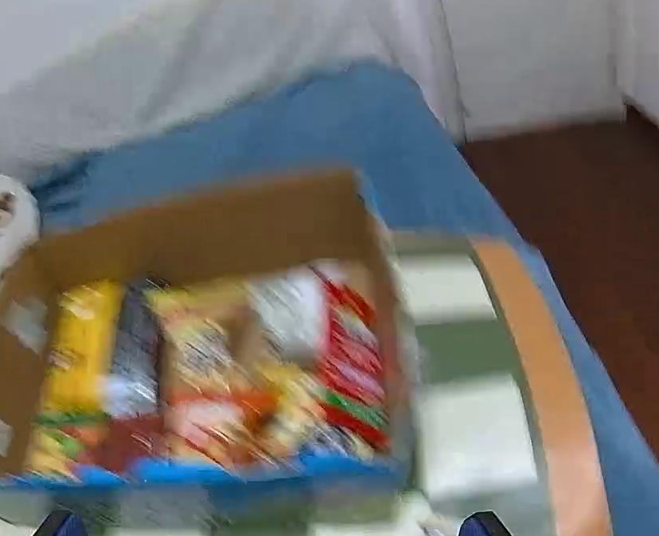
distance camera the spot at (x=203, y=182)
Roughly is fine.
1.3 m
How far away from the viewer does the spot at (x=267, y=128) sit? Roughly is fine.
1.4 m
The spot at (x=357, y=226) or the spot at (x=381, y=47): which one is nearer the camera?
The spot at (x=357, y=226)
